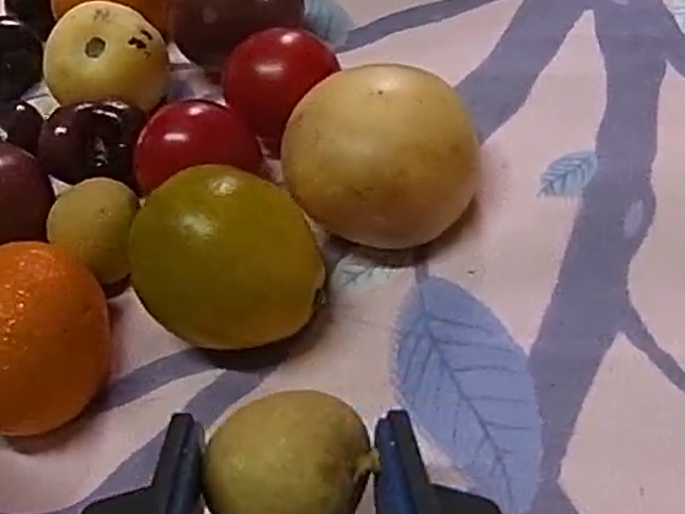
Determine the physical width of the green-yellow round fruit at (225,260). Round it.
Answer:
~0.04 m
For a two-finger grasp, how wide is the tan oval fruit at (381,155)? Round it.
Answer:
~0.04 m
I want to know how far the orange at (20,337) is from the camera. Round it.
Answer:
~0.15 m
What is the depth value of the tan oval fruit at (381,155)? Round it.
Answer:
~0.16 m
